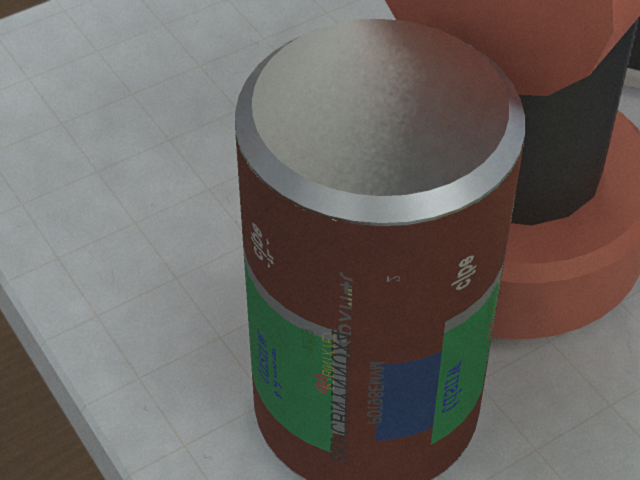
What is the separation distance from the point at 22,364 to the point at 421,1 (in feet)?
3.417

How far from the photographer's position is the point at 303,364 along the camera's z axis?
325 mm

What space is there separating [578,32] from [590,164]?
78 millimetres

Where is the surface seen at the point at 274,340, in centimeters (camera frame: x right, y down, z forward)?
(-1.1, 2.5, 32.8)

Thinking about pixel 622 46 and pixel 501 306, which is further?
pixel 501 306

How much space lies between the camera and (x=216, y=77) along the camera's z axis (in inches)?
19.01

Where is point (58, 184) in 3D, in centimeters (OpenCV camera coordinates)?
(-8.9, -1.9, 44.7)

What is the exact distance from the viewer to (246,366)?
398 mm

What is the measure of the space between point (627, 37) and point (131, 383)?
0.174 metres

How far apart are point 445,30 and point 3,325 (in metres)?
1.074

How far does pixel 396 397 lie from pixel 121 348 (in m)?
0.109

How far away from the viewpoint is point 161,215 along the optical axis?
438 mm

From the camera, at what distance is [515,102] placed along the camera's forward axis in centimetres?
29.9

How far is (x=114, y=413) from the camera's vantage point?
0.387 meters

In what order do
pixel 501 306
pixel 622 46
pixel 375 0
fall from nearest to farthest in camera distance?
pixel 622 46 < pixel 501 306 < pixel 375 0

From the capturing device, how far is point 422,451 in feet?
1.155

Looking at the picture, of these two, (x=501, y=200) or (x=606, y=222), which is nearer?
(x=501, y=200)

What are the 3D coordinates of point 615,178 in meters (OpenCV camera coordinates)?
(0.090, -0.019, 0.401)

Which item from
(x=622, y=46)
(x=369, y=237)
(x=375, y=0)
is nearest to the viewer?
(x=369, y=237)

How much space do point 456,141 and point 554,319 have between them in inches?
4.80

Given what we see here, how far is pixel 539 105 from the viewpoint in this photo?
1.157ft

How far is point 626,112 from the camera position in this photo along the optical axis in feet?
1.543

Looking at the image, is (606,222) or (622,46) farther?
(606,222)
